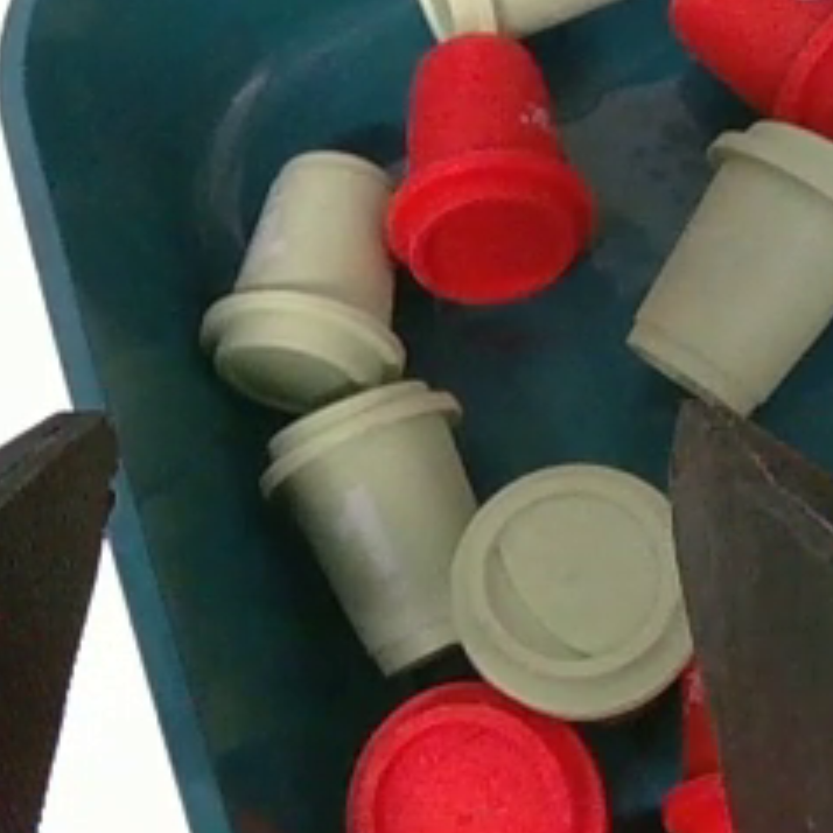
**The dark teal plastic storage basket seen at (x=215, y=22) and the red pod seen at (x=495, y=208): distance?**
About 78 millimetres.

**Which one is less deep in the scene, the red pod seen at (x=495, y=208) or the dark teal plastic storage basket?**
The red pod.

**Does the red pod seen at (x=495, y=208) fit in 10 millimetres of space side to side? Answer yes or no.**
No.

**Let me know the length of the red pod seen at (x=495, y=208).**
About 50 millimetres.

